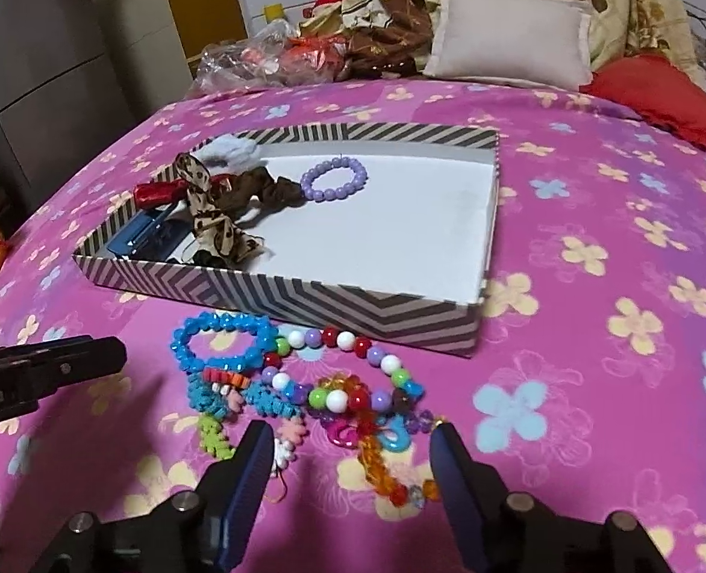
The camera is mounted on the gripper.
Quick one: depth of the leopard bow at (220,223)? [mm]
about 240mm
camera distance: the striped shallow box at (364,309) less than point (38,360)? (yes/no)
no
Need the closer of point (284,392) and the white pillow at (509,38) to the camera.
point (284,392)
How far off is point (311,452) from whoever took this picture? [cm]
about 14.9cm
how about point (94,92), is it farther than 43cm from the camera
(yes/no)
yes
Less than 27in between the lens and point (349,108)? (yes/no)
yes
